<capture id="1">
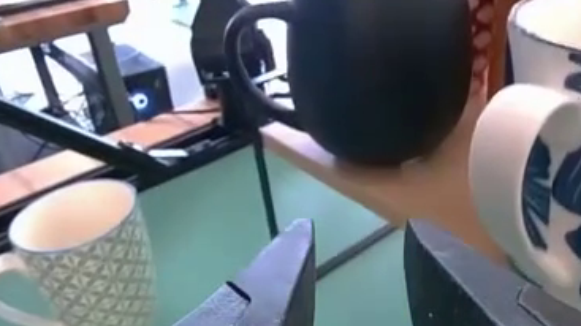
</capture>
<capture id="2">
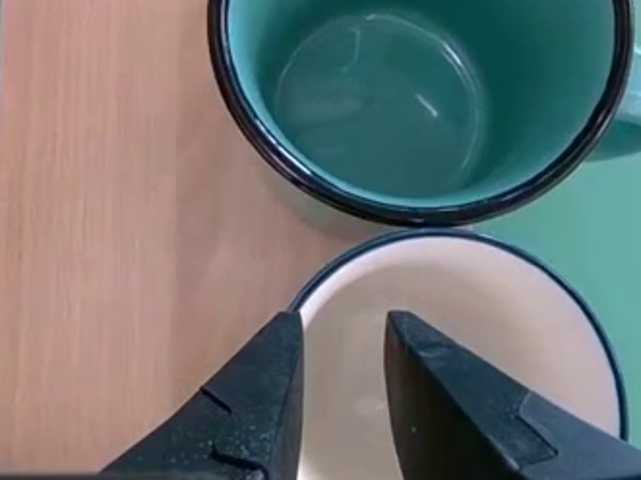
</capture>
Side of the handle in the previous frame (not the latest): left.
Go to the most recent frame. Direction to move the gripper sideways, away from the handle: left.
